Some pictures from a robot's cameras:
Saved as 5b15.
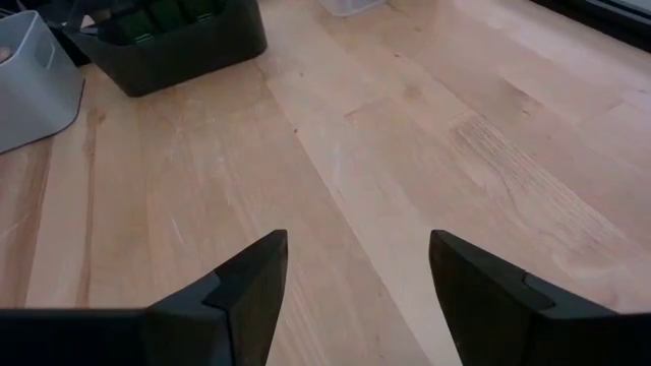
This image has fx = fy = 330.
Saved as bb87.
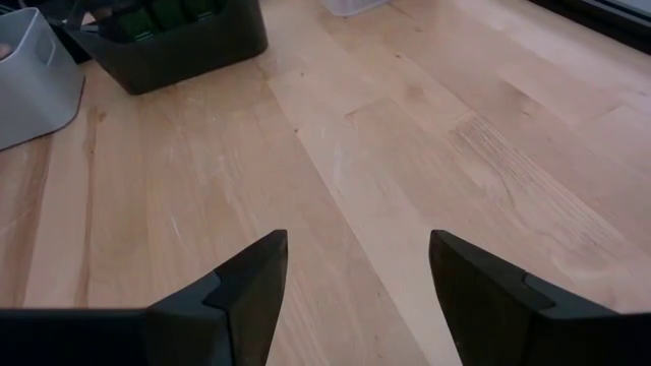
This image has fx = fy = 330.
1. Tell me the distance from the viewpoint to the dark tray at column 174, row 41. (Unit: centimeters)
34.2
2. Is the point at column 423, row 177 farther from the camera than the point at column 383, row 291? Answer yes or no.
Yes.
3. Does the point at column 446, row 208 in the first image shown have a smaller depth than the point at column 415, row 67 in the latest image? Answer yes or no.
Yes.
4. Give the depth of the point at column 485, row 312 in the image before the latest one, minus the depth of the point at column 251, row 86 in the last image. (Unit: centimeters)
-27.8
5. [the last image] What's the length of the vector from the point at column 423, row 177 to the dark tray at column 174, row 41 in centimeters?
29.1
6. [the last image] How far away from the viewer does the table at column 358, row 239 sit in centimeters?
22.2
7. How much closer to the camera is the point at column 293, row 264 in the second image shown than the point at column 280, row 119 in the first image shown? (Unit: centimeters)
9.3
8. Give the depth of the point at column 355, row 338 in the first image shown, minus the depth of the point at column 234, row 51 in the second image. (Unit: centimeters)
-18.7
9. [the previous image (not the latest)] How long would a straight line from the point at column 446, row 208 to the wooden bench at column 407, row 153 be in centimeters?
5.8
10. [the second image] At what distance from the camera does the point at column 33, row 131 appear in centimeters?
34.8
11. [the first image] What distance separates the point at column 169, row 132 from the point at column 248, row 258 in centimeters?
29.4
